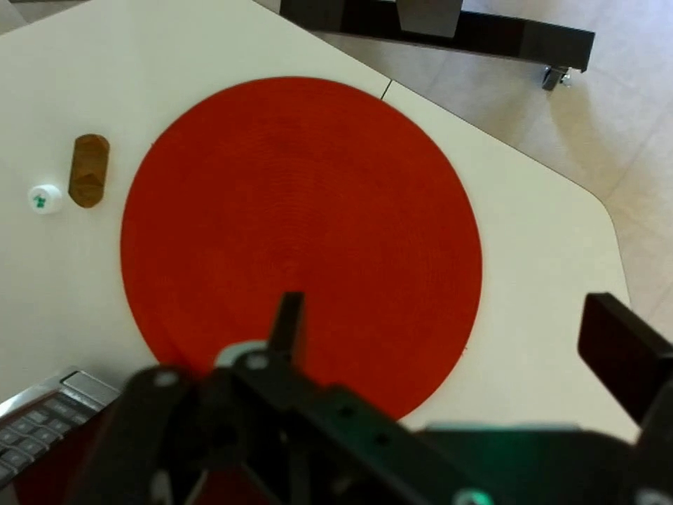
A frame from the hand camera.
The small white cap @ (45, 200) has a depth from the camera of 0.549 m.
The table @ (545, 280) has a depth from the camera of 0.491 m.
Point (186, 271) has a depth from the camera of 0.541 m.
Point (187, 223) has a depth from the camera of 0.533 m.
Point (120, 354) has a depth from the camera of 0.575 m.
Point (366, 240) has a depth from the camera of 0.504 m.
